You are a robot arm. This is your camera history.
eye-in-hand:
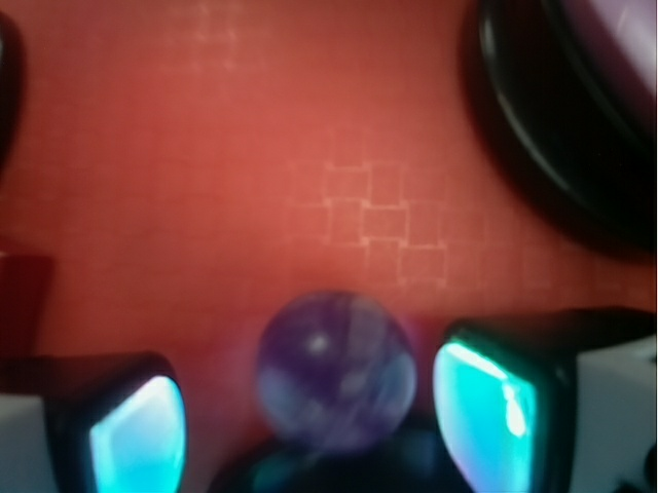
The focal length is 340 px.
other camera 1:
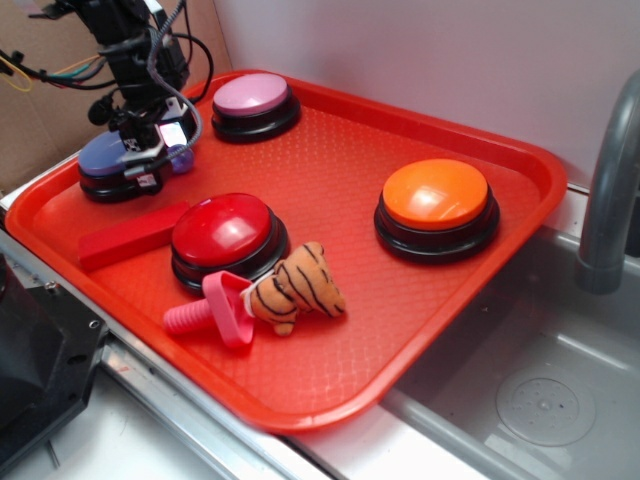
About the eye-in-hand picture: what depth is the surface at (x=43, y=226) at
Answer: ~3.2 inches
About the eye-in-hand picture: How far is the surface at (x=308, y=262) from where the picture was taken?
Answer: ~3.1 inches
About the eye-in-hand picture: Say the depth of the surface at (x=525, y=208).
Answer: ~3.0 inches
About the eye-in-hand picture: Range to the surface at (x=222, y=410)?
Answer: ~3.0 inches
